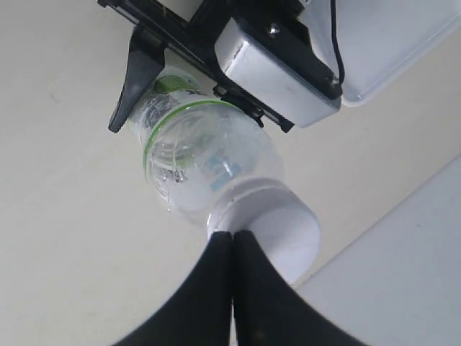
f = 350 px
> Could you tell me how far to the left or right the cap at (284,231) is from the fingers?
17 millimetres to the right
